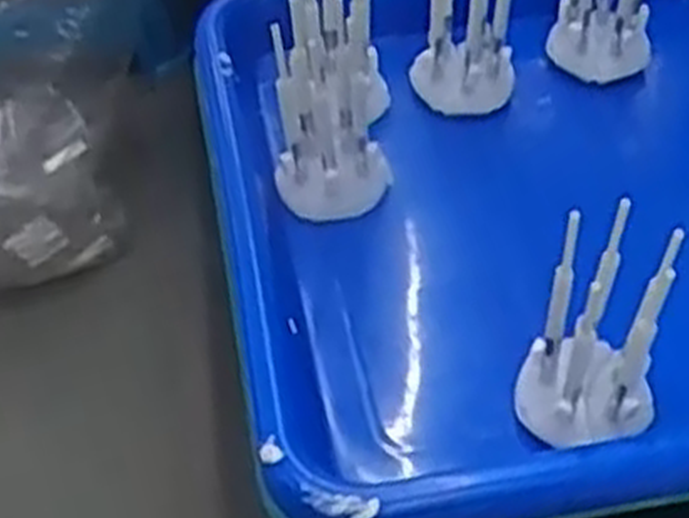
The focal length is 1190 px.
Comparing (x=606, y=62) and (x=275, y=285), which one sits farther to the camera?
(x=606, y=62)

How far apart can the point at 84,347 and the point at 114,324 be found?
45 mm

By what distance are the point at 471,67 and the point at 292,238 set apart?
9.9 centimetres

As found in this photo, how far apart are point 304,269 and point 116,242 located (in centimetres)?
109.1

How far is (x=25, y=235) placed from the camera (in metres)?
1.364

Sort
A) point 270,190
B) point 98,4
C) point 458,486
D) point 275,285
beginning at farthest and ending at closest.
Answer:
point 98,4, point 270,190, point 275,285, point 458,486

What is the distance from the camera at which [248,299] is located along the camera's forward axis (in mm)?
375

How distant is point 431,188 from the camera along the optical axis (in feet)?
1.565

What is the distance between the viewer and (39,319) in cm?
140.2

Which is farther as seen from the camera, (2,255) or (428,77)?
(2,255)

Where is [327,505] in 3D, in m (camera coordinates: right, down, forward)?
(-0.004, 0.064, 0.311)

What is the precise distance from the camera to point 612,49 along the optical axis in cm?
45.8

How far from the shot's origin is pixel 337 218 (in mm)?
414

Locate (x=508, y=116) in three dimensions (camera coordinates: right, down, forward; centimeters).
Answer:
(6.4, -5.5, 46.0)

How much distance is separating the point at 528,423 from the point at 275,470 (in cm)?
7.8

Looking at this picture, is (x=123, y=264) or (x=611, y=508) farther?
(x=123, y=264)

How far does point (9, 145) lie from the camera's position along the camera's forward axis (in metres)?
1.394

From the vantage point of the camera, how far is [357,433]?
36.3 centimetres

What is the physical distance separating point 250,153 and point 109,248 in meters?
1.046

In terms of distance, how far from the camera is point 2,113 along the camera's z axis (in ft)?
4.584

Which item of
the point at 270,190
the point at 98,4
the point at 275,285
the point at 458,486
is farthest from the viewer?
the point at 98,4

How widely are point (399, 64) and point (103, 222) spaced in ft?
3.366

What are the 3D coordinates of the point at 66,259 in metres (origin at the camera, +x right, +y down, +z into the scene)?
(-0.333, 0.000, 1.420)
